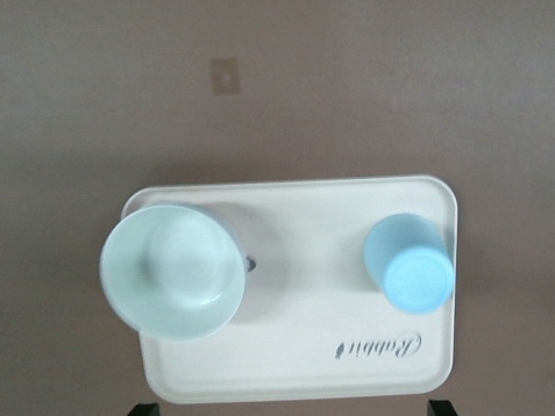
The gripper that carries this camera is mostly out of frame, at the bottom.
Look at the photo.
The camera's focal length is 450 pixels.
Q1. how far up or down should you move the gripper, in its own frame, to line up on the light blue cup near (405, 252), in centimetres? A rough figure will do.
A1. Up by 4 centimetres.

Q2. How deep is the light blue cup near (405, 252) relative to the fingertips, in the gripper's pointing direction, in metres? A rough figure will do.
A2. 0.18 metres.

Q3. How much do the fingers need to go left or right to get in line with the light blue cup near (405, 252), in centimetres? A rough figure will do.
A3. Right by 7 centimetres.

